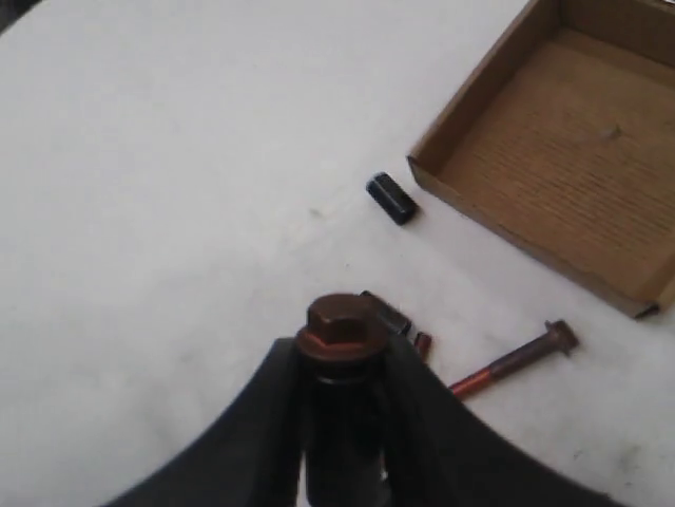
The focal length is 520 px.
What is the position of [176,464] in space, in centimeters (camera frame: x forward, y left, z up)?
(7.1, 2.2, -3.1)

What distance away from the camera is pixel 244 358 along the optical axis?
0.34 m

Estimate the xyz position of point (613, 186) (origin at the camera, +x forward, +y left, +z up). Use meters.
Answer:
(0.308, -0.162, 0.026)

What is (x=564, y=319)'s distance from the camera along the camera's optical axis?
0.947ft

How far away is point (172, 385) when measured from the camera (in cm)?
34.6

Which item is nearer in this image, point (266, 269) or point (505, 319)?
point (505, 319)

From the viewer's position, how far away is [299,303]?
340 mm

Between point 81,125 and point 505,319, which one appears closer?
point 505,319

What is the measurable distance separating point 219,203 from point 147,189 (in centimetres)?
7.0

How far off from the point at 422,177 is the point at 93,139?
296 millimetres

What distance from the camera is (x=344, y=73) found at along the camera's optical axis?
0.40m

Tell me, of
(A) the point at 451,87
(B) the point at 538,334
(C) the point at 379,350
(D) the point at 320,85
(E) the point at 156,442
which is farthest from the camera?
(D) the point at 320,85

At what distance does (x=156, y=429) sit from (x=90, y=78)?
1.068 ft

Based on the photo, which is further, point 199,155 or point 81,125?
point 81,125

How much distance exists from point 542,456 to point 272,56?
345mm

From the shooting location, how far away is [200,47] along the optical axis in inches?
18.01

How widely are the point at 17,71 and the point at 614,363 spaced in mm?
571

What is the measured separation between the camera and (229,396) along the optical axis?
33.2 centimetres

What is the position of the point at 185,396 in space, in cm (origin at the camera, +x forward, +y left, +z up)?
(34.0, 10.0, -10.8)

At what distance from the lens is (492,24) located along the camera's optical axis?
37.8 cm

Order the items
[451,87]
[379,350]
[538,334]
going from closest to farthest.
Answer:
[379,350]
[538,334]
[451,87]

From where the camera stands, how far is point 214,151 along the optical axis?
40.9 cm

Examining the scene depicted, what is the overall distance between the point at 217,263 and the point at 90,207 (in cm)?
13.5
